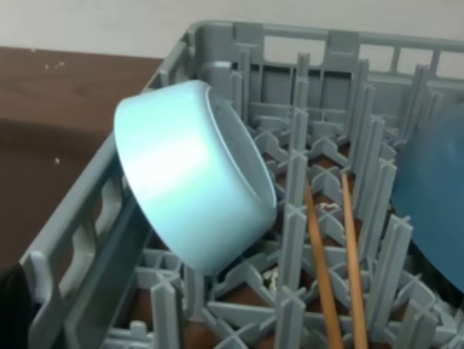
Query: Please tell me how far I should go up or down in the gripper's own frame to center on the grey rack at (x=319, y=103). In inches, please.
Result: In the end effector's frame, the vertical correction needed to align with the grey rack at (x=319, y=103) is 4.0 inches down.
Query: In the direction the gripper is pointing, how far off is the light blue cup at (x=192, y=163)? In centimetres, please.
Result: Close to 13.1 centimetres.
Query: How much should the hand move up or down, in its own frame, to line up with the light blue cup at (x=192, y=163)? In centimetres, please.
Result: In the gripper's own frame, the vertical correction needed to align with the light blue cup at (x=192, y=163) is 3.9 centimetres down.
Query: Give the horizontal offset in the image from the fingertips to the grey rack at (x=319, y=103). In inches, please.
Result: For the grey rack at (x=319, y=103): 2.0 inches to the right.
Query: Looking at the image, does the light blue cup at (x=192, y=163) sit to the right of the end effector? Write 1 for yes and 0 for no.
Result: 0
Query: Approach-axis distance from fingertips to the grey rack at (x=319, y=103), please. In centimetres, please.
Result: Roughly 38.0 centimetres.
